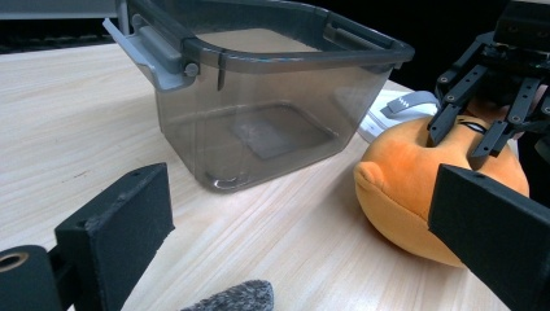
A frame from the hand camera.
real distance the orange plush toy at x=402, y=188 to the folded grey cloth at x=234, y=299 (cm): 14
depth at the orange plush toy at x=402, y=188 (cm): 20
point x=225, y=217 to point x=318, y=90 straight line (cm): 13
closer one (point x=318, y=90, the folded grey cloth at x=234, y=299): folded grey cloth at x=234, y=299
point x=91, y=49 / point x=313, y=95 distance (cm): 37
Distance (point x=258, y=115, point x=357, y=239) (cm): 13
